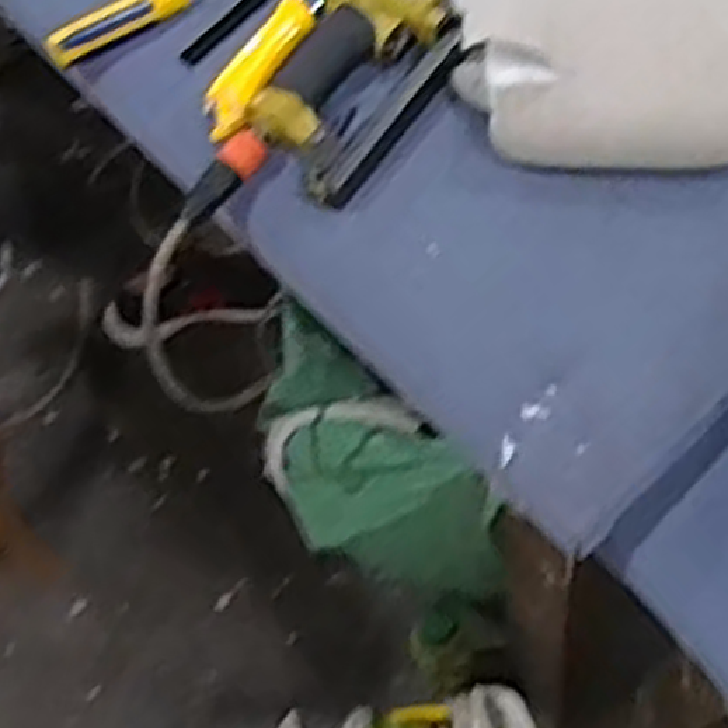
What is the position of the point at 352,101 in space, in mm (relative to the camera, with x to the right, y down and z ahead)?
(-8, -188, 792)

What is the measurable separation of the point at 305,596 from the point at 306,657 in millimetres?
80

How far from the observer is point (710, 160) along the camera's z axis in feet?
2.38

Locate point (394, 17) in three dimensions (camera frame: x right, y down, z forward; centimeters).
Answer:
(2.3, -25.5, 80.7)

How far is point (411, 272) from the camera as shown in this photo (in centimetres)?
71.9

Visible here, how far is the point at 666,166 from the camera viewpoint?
0.73 metres

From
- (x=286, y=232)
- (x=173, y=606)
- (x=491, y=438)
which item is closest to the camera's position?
(x=491, y=438)

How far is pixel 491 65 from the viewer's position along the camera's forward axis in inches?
29.46

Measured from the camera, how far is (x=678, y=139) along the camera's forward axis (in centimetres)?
72.4

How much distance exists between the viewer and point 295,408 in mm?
1054

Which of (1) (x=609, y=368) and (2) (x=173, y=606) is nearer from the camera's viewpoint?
(1) (x=609, y=368)

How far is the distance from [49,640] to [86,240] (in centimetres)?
57.8

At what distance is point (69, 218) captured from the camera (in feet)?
5.52

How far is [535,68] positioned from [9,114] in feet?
4.50

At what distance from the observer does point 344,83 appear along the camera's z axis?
2.635 feet

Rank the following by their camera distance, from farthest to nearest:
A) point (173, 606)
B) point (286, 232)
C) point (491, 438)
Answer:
1. point (173, 606)
2. point (286, 232)
3. point (491, 438)

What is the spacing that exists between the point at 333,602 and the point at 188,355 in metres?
0.39

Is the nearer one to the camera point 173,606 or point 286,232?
point 286,232

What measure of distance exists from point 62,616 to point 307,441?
592 millimetres

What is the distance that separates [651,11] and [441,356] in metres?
0.28

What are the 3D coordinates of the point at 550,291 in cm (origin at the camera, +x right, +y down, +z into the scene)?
(11.9, -4.7, 71.0)

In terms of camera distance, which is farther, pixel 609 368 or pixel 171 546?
pixel 171 546

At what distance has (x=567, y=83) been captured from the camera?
0.73 metres
